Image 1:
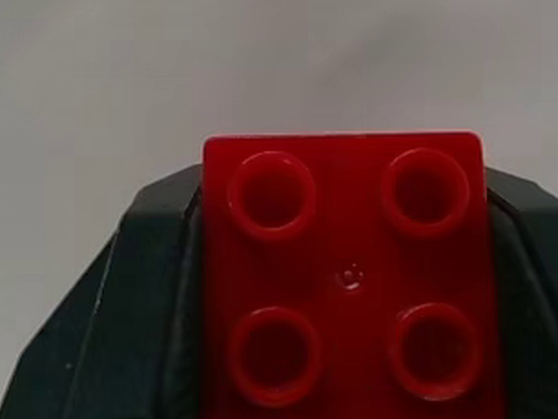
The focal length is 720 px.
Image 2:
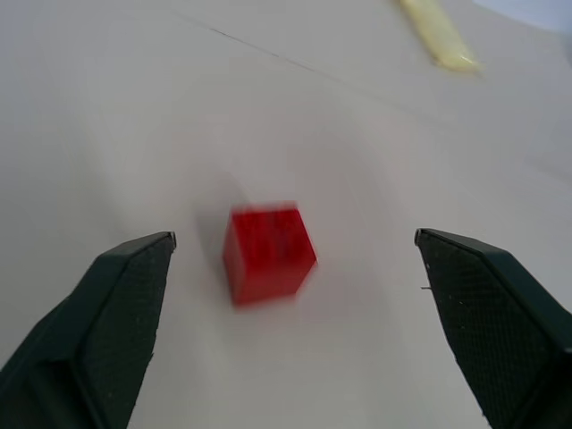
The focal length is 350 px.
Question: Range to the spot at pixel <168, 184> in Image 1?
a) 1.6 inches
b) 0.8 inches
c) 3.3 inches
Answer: c

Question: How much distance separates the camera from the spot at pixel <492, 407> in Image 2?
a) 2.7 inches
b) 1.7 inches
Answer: a

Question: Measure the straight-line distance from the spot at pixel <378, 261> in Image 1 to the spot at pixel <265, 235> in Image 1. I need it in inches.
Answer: 0.5 inches

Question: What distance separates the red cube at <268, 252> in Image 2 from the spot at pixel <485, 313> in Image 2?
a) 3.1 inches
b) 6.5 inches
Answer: a

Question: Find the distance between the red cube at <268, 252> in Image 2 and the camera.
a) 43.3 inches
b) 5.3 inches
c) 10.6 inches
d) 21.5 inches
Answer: b

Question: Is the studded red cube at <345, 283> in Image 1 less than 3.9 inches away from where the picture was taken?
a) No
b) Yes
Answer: b

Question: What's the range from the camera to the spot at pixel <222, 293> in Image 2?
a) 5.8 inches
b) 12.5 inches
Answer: a

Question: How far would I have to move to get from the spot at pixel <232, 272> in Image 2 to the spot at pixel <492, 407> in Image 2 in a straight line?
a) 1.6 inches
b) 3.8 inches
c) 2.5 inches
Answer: b

